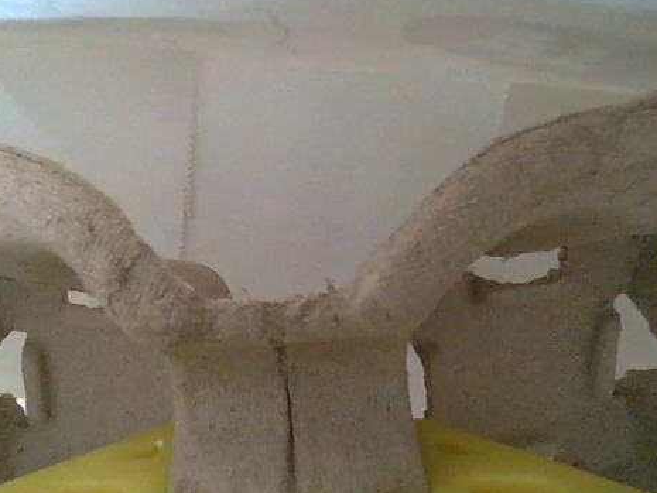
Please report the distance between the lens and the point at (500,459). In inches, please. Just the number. 3
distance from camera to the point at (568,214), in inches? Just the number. 3
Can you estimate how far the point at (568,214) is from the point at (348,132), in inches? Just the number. 3
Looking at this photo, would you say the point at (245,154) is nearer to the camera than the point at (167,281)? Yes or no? No
